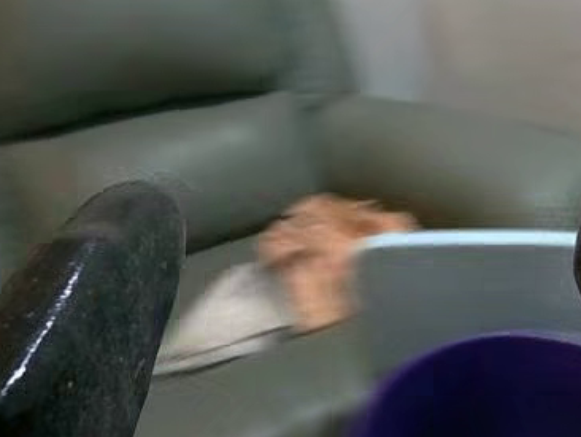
Q: Is the spot at (329,213) farther from the camera than the spot at (56,356)?
A. Yes
B. No
A: A. Yes
Q: Does the gap between the lens and the spot at (219,312) exceed 70 centimeters?
A. Yes
B. No
A: A. Yes
Q: So how far is the spot at (219,312) from the spot at (56,356)?
A. 440.8 centimeters
B. 86.0 centimeters
C. 148.2 centimeters
D. 255.6 centimeters
A: B. 86.0 centimeters
Q: Give the 3D distance separating the spot at (80,294) and the spot at (286,247).
A. 169.4 centimeters
B. 316.5 centimeters
C. 90.7 centimeters
A: C. 90.7 centimeters
Q: The spot at (286,247): less than 200 centimeters from camera?
A. No
B. Yes
A: B. Yes
Q: What's the range from the camera to the spot at (80,294)?
A. 11.9 centimeters
B. 7.0 centimeters
A: B. 7.0 centimeters
Q: How far off is the spot at (248,350) from whoever took this picture?
A. 87.1 centimeters
B. 170.1 centimeters
A: A. 87.1 centimeters
